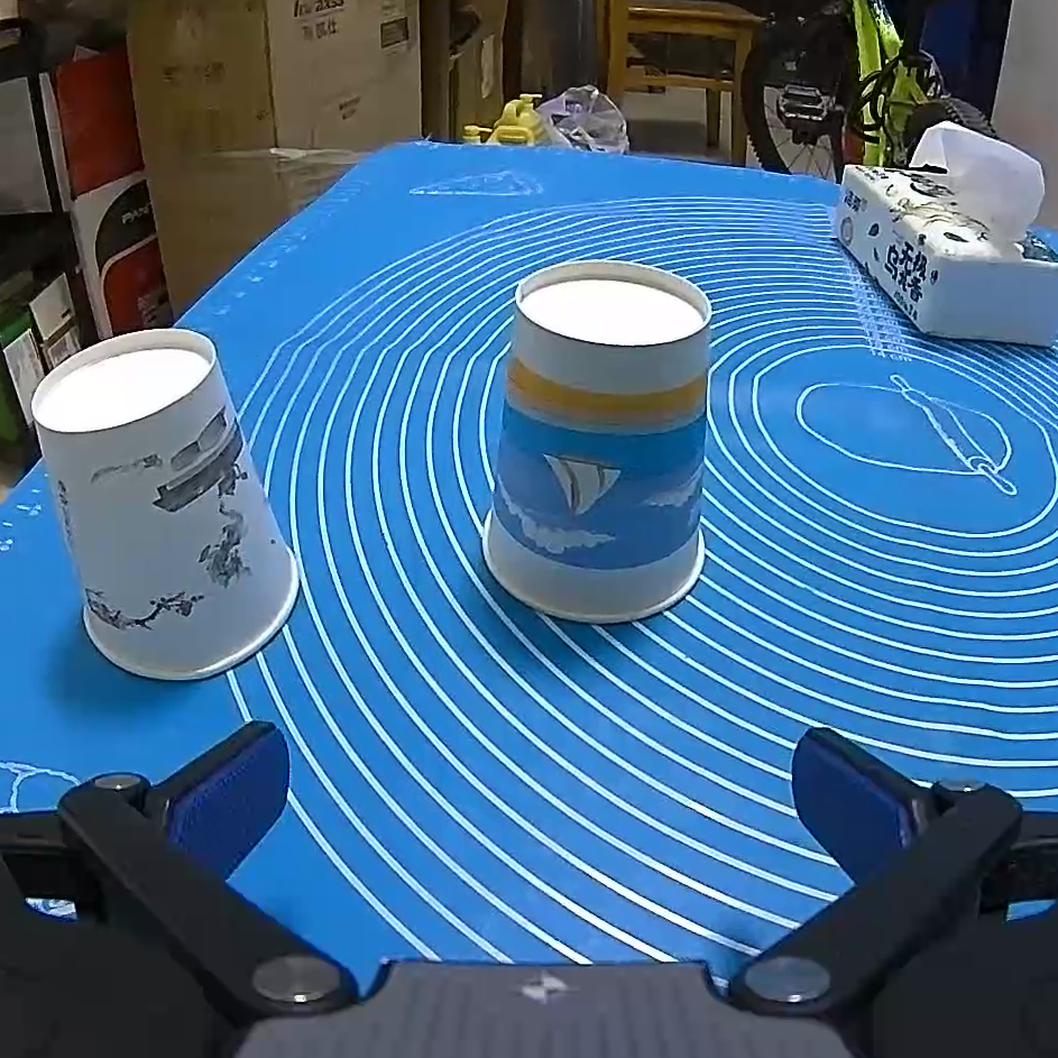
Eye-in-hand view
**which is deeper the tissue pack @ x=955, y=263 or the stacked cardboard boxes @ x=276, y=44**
Between the tissue pack @ x=955, y=263 and the stacked cardboard boxes @ x=276, y=44, the one lying at greater depth is the stacked cardboard boxes.

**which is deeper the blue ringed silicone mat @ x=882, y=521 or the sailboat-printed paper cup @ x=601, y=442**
Between the blue ringed silicone mat @ x=882, y=521 and the sailboat-printed paper cup @ x=601, y=442, the one lying at greater depth is the blue ringed silicone mat.

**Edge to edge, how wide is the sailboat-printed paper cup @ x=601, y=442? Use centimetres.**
The sailboat-printed paper cup @ x=601, y=442 is roughly 5.3 centimetres across.

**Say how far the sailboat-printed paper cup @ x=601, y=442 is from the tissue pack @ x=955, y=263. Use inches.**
The estimated distance from the tissue pack @ x=955, y=263 to the sailboat-printed paper cup @ x=601, y=442 is 9.8 inches.

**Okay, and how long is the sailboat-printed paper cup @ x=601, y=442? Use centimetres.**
Lengthwise, the sailboat-printed paper cup @ x=601, y=442 comes in at around 9.8 centimetres.

